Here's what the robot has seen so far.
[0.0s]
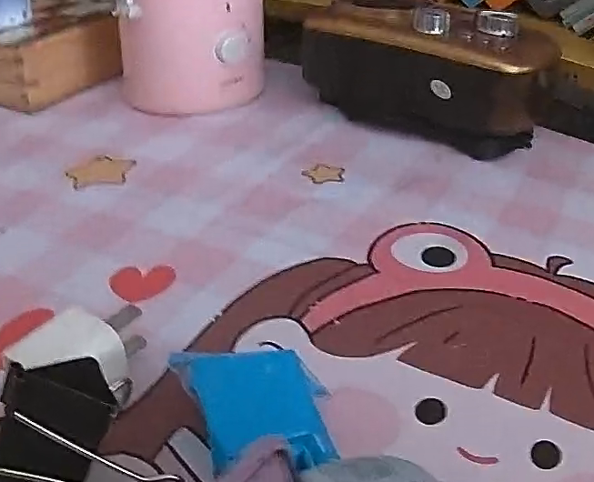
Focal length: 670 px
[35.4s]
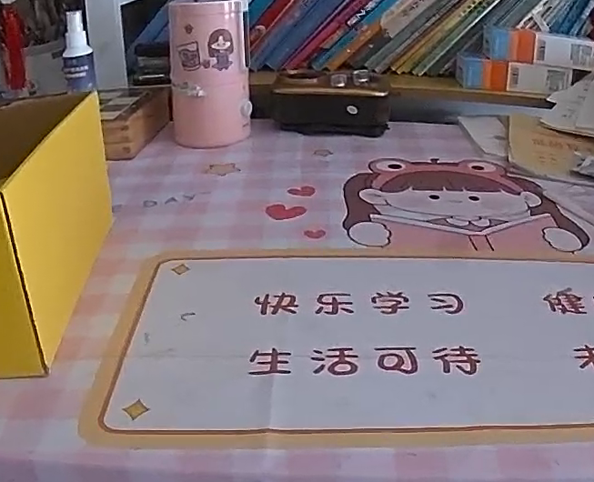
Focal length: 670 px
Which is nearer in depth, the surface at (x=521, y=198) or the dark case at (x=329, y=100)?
the surface at (x=521, y=198)
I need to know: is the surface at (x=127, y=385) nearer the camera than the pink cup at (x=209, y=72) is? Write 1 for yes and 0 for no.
1
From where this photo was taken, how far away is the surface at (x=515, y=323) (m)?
0.419 m
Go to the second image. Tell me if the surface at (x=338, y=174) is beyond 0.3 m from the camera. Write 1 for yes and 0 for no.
1
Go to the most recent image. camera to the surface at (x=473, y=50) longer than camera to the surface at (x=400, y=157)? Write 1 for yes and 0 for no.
1
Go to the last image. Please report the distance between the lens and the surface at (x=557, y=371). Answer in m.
0.371 m
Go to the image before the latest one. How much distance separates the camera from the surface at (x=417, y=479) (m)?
0.114 m
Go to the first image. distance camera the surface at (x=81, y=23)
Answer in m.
0.412 m
